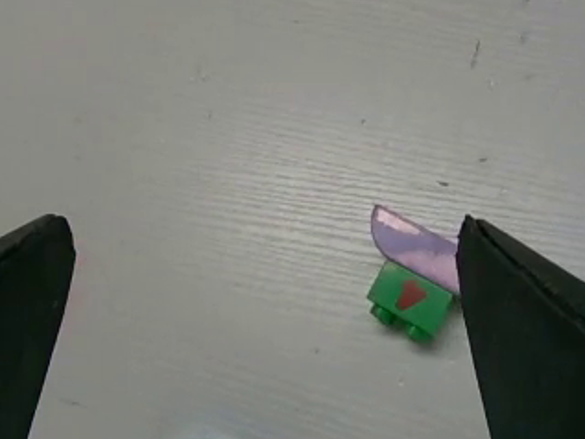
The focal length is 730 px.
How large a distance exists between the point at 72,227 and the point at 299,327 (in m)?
0.14

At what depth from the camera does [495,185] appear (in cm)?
34.0

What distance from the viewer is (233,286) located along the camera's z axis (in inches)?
14.13

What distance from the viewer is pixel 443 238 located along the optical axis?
309 mm

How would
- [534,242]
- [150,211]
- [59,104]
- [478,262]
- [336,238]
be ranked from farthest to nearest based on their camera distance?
[59,104] → [150,211] → [336,238] → [534,242] → [478,262]

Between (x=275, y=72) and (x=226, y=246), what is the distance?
9.5cm

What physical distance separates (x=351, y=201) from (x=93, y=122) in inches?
6.01

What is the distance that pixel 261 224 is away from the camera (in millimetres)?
363

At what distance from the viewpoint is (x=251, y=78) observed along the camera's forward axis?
0.38m

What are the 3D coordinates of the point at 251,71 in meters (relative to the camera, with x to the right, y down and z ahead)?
(-0.022, -0.080, 0.383)

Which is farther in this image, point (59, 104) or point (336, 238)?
point (59, 104)

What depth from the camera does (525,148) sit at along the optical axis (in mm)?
341

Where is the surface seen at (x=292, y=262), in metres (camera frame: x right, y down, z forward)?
(0.000, 0.020, 0.355)

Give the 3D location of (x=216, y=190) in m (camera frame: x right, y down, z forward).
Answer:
(-0.039, -0.015, 0.372)

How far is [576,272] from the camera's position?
0.32 meters

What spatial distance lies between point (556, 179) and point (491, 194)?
3.0 cm

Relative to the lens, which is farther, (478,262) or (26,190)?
(26,190)

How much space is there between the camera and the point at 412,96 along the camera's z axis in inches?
14.15

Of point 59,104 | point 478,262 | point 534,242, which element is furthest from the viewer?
point 59,104

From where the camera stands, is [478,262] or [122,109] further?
[122,109]

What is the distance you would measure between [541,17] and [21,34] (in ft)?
0.97

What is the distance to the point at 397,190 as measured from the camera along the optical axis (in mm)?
351

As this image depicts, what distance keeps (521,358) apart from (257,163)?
268 millimetres
